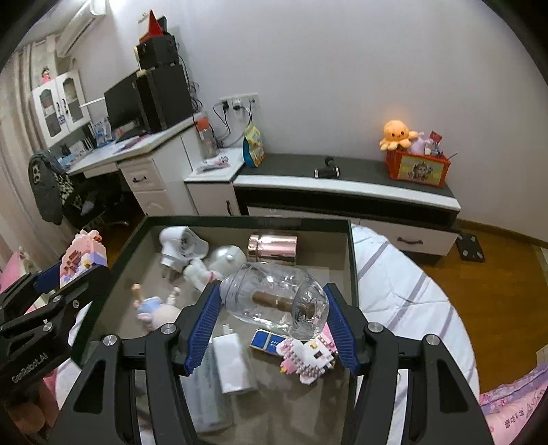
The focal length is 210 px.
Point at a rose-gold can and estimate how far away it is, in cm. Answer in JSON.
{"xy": [272, 248], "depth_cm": 21.7}
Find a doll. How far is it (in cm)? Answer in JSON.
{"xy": [158, 306], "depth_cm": 18.7}
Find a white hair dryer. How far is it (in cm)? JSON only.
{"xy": [180, 243], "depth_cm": 23.9}
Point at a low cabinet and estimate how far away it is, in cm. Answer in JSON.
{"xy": [343, 192], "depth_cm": 88.0}
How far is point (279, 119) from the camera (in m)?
1.08
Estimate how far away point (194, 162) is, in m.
1.15
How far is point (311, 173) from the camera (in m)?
1.00
